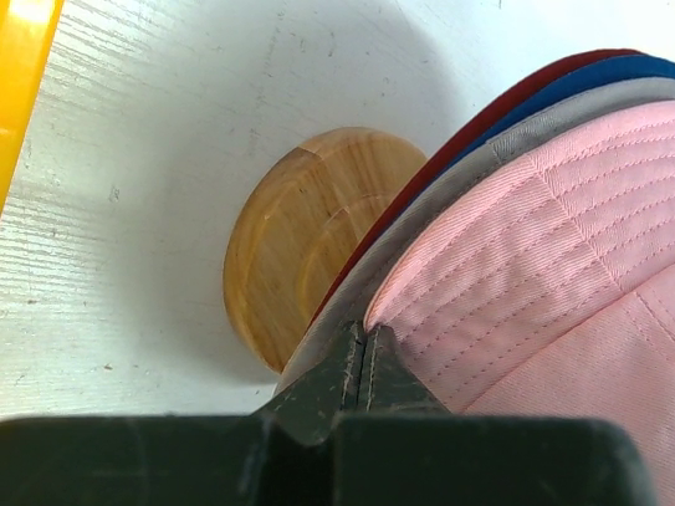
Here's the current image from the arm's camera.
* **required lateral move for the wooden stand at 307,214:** Left
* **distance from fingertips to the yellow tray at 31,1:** 12 centimetres
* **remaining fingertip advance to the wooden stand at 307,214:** 10 centimetres
